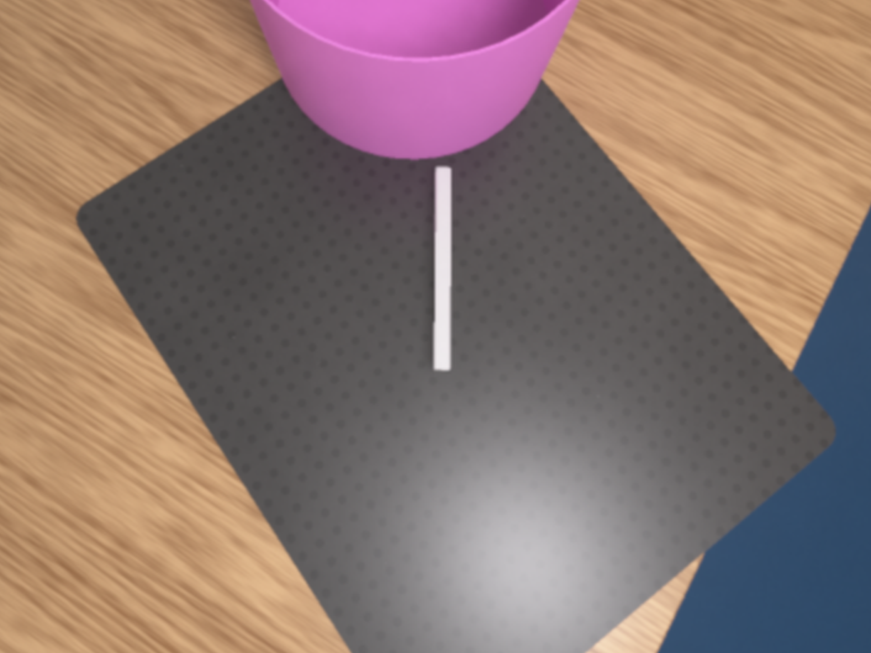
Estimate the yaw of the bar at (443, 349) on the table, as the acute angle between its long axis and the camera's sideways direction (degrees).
89
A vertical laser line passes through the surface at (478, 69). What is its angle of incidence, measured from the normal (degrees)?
89
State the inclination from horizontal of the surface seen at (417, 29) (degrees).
0
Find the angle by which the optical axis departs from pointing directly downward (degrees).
9
